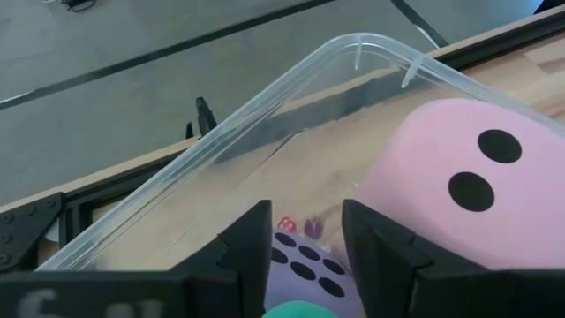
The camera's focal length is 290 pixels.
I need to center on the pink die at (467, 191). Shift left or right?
right

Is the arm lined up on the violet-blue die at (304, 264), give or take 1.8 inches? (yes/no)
No

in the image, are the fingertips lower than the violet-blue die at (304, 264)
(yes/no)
No

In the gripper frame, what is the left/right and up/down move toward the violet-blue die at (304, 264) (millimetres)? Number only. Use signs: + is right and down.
2, 69

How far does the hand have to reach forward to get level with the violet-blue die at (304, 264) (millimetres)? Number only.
53

